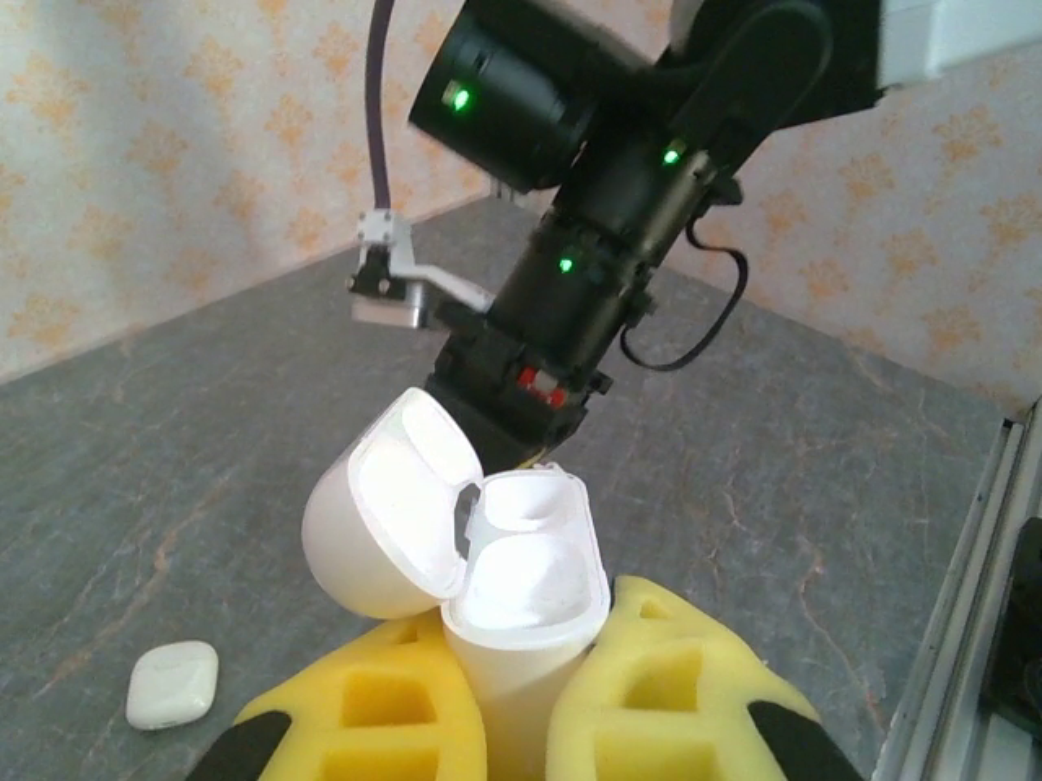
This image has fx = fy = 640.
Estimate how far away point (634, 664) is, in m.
0.07
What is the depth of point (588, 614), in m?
0.08
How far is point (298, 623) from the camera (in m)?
0.41
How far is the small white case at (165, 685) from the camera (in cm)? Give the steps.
Real span ≈ 4.5 cm
Edges: (129, 685), (215, 685)
Span in pixels = 215 − 129 = 86 px
Distance = focal length × real span ÷ span in pixels = 640 × 4.5 ÷ 86 = 33.5 cm
